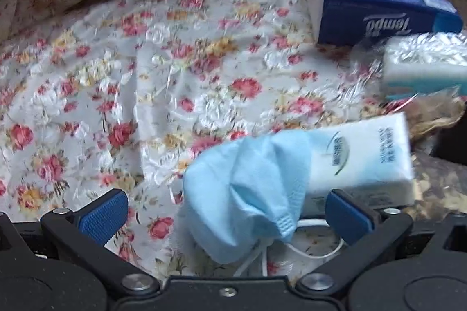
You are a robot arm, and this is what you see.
Camera distance of the blue Tempo tissue box? Use cm. 24.8 centimeters
Looking at the blue face mask, how wide is it? Use cm. 6.7 centimeters
From where this photo was taken, how far away is the white tissue pack? Use cm. 15.9 centimeters
What is the direct line distance between the blue Tempo tissue box seen at column 354, row 3 and the white tissue pack seen at column 363, row 157? Use cm. 16.1 centimeters
